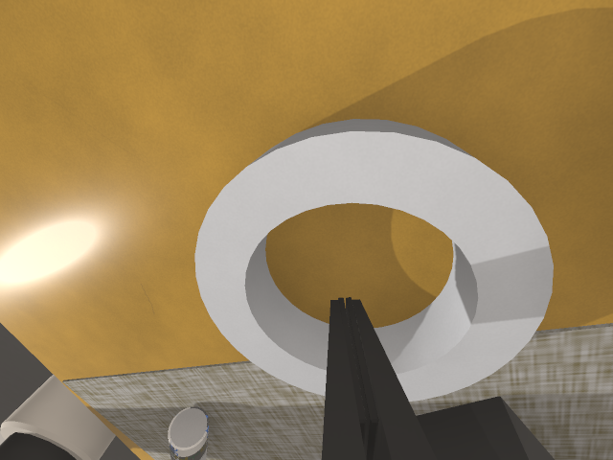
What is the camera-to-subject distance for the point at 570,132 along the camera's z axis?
77 millimetres

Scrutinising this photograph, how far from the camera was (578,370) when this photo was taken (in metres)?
0.118

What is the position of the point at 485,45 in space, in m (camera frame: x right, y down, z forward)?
(0.048, -0.049, 0.071)

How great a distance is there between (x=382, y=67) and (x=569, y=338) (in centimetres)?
13.1

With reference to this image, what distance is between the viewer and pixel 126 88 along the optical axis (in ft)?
0.305

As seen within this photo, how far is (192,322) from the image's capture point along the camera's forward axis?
5.91 inches

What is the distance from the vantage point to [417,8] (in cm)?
7.0

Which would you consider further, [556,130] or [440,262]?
[440,262]

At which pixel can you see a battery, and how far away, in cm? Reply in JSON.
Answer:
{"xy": [189, 434], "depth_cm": 18.0}

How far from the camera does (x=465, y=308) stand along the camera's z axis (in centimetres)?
8.9

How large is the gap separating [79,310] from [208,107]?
15.7 cm

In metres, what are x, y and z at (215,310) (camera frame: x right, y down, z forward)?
(-0.035, 0.031, 0.103)

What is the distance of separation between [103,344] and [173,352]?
53 millimetres

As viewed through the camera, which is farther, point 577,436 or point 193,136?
point 577,436

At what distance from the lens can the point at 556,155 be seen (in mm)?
81

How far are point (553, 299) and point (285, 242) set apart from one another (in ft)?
0.356

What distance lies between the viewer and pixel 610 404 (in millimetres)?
124

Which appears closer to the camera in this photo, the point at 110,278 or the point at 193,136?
the point at 193,136
